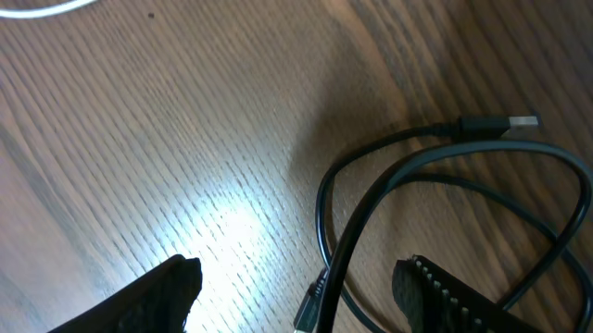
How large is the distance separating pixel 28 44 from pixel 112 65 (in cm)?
5.0

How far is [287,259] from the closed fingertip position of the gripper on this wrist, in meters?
0.07

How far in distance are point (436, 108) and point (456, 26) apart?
0.04 metres

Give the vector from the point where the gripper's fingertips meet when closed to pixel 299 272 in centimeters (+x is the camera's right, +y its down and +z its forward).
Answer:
(0.1, 2.4, 7.0)

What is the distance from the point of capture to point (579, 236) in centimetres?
15.0

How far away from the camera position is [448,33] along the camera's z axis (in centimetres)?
14.5

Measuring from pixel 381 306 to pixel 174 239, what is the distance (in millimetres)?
120

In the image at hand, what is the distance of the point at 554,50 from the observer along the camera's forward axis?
5.57 inches

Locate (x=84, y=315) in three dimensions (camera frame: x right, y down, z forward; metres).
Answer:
(-0.043, 0.030, 0.060)

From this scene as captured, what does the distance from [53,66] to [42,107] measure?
24 millimetres

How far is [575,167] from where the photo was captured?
0.478 feet

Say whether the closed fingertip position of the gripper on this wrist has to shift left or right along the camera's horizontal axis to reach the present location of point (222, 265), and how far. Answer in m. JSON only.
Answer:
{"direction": "left", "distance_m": 0.042}

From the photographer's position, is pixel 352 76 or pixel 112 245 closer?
pixel 352 76

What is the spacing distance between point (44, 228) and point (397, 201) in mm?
203

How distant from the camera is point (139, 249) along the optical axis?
17.2 centimetres

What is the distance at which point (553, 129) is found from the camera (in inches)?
5.71

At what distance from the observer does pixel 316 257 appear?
0.16 m

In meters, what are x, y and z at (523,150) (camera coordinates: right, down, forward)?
(0.110, -0.008, 0.146)

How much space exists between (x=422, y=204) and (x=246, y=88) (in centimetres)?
10.9

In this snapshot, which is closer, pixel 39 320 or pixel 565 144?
pixel 565 144

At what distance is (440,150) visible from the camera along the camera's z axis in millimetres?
148

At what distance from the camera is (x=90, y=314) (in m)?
0.06

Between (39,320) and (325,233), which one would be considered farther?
(39,320)

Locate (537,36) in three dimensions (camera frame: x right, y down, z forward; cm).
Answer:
(11.4, -6.2, 14.2)

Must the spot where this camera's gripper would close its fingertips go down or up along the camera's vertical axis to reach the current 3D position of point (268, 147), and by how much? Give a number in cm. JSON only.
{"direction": "up", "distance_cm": 4.4}
